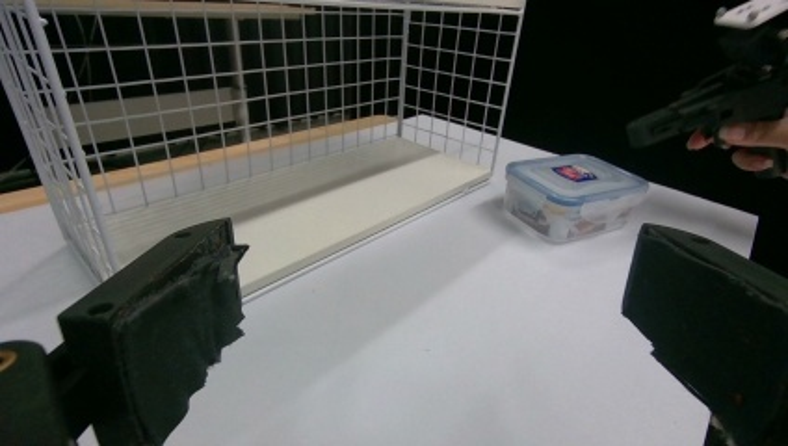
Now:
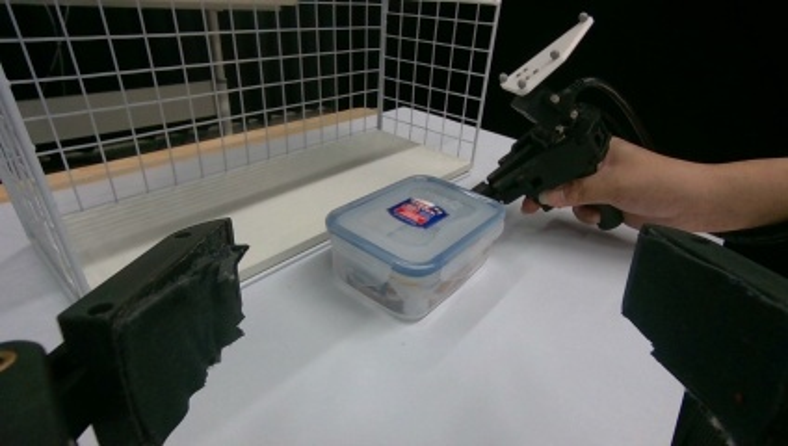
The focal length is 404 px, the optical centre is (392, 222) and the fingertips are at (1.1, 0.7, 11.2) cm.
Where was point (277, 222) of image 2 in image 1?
[301, 227]
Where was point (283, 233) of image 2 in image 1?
[306, 238]
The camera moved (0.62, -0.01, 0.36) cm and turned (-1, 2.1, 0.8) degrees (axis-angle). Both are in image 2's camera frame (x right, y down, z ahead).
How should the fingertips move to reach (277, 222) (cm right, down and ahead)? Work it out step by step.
Same point in image 1: (301, 227)
Lens distortion: small
Corrected for the turn = (301, 227) rotated by (1, -2.1, -0.8) degrees = (285, 221)
Disparity in x = 285 − 277 = 8 px, too small to triangulate
Depth ≈ 33.8 cm
Right of the camera = (x − centre x) × depth / focal length = (277 − 392) × 33.8 / 404 = -9.6 cm
Down from the camera = (y − centre y) × depth / focal length = (222 − 222) × 33.8 / 404 = 0.0 cm
Offset = (right, down, depth) − fingertips = (-9.6, 0.0, 33.8) − (1.1, 0.7, 11.2) = (-10.7, -0.7, 22.6) cm
Would the fingertips close on that exact spot? no
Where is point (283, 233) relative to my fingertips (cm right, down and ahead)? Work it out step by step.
Same point in image 1: (306, 238)
Lens distortion: small
Corrected for the turn = (306, 238) rotated by (1, -2.1, -0.8) degrees = (291, 232)
Disparity in x = 291 − 283 = 8 px, too small to triangulate
Depth ≈ 32.4 cm
Right of the camera = (x − centre x) × depth / focal length = (283 − 392) × 32.4 / 404 = -8.7 cm
Down from the camera = (y − centre y) × depth / focal length = (233 − 222) × 32.4 / 404 = 0.9 cm
Offset = (right, down, depth) − fingertips = (-8.7, 0.9, 32.4) − (1.1, 0.7, 11.2) = (-9.8, 0.2, 21.2) cm
Would the fingertips close on that exact spot? no
